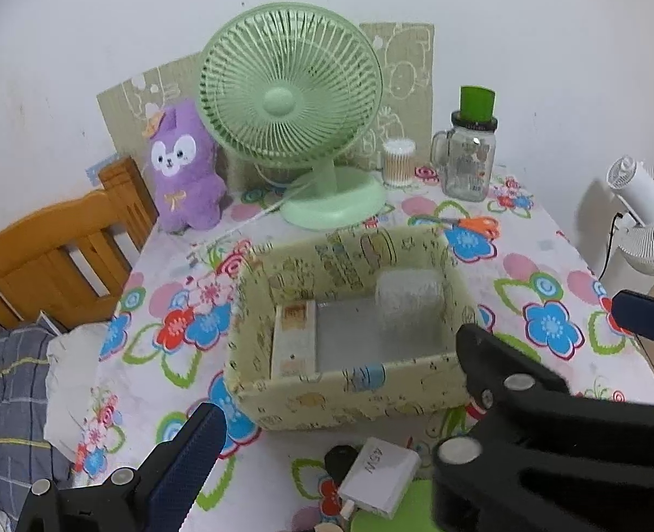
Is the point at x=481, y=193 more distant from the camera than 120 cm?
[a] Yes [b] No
[b]
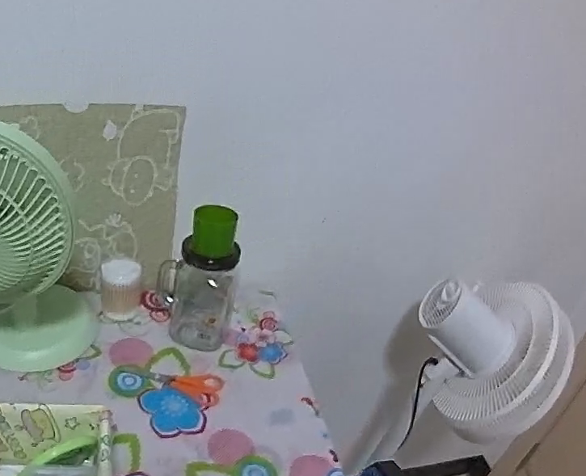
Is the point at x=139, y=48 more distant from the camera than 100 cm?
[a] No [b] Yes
[a]
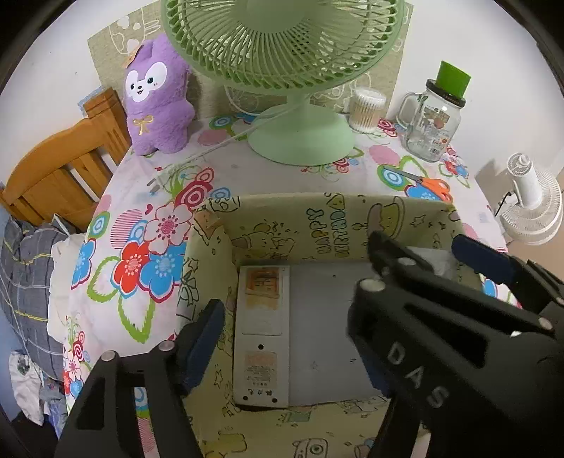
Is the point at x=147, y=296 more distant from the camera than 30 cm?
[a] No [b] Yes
[a]
